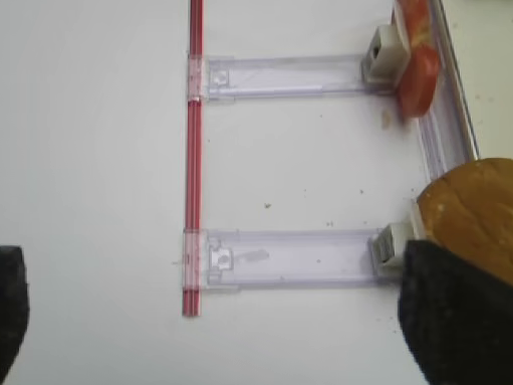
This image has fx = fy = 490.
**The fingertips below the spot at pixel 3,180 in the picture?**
Yes.

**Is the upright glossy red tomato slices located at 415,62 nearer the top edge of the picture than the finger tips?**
Yes.

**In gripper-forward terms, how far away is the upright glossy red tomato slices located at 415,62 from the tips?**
Looking down the gripper's axis, the fingertips are behind the upright glossy red tomato slices located at 415,62 by 21.0 cm.

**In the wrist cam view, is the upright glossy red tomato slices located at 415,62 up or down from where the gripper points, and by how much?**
The gripper's vertical error to the upright glossy red tomato slices located at 415,62, expressed in its own frame, is 1.6 cm up.

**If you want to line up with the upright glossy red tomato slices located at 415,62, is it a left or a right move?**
Horizontally, the upright glossy red tomato slices located at 415,62 is offset from the gripper to the right.

